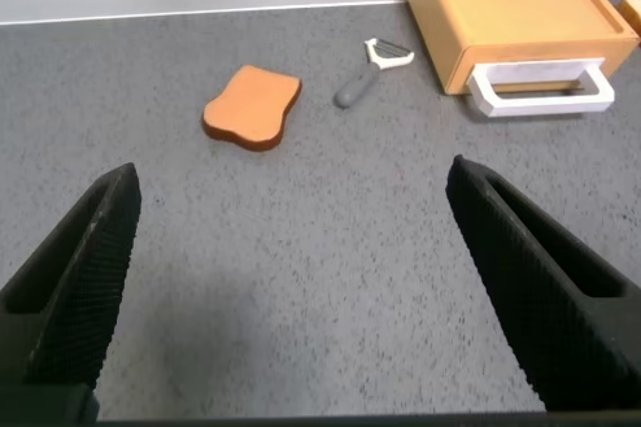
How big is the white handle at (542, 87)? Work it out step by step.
Actual size ≈ 15.3 cm
Endpoints: (472, 91), (609, 84)
Size in the image = √((609 - 472)² + (91 - 84)²) = 137 px
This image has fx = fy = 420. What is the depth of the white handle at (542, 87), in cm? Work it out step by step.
Depth = focal length × actual size / size in the image = 420 × 15.3 / 137 = 46.9 cm
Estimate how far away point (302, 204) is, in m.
0.44
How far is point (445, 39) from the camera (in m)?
0.50
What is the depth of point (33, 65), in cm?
57.9
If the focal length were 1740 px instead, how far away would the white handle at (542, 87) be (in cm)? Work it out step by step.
Depth = focal length × actual size / size in the image = 1740 × 15.3 / 137 = 194.3 cm
